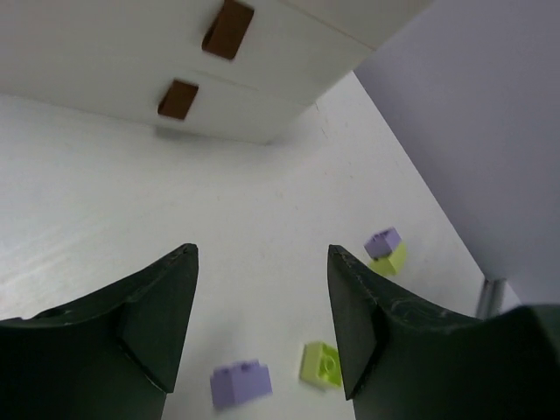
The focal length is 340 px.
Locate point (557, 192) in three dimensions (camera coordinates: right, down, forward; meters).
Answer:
(0.463, -0.035, 0.554)

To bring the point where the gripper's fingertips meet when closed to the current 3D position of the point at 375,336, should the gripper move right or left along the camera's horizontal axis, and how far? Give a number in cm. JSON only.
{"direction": "right", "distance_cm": 2.8}

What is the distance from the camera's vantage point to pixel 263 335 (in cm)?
29.4

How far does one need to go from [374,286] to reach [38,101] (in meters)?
0.269

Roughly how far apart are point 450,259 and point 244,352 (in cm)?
42.2

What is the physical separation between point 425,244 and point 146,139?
1.399 feet

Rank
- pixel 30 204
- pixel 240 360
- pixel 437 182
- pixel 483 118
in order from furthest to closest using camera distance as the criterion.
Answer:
pixel 437 182
pixel 483 118
pixel 240 360
pixel 30 204

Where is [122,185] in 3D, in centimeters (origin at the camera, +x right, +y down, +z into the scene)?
(-11.7, -2.2, 26.6)

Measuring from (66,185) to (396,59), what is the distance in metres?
0.570

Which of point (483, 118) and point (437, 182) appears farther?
point (437, 182)

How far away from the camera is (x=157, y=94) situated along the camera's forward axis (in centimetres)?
26.3

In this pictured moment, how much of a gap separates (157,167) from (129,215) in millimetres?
52

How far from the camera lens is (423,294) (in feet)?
1.541

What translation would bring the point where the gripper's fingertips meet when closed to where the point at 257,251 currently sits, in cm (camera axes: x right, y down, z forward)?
(-0.9, 1.9, 17.3)

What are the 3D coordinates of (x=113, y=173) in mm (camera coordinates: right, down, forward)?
(-124, -31, 264)

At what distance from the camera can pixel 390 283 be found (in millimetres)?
99

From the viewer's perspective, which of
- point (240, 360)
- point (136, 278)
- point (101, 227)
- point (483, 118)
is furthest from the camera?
point (483, 118)

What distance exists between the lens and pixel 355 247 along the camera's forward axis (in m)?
0.416

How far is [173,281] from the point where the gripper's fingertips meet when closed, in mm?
45

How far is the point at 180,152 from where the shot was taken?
31.0cm

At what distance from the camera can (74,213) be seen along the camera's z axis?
23.7cm

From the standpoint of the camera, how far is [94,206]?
24.7 cm

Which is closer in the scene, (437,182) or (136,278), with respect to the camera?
(136,278)

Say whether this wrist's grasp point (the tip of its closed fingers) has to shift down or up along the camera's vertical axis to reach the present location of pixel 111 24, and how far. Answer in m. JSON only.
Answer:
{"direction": "up", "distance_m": 0.129}

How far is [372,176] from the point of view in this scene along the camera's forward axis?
1.640ft

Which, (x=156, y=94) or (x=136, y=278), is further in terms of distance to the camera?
(x=156, y=94)

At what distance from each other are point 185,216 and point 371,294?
22.5cm
